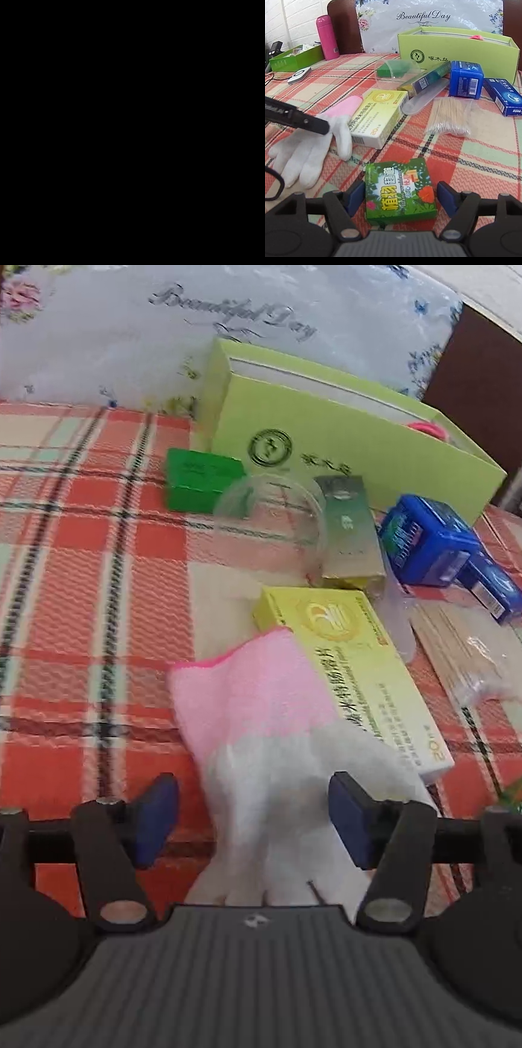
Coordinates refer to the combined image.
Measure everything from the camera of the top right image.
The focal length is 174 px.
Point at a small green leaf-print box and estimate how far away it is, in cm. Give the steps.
Pixel: (400, 191)
Edge pixels: (365, 197), (433, 189)
Size in pixels = sqrt((433 - 365)^2 + (197 - 189)^2) = 68 px
Actual size: about 5.4 cm
Distance from the camera = focal length * actual size / size in pixels = 174 * 5.4 / 68 = 13.8 cm
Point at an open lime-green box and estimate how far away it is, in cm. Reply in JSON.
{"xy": [458, 51], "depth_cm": 31.6}
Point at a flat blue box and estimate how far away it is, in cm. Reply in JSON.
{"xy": [506, 96], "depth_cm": 25.3}
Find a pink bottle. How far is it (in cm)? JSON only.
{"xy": [328, 38], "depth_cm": 54.2}
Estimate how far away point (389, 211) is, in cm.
12.2
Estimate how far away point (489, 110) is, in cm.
25.9
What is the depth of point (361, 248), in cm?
4.8
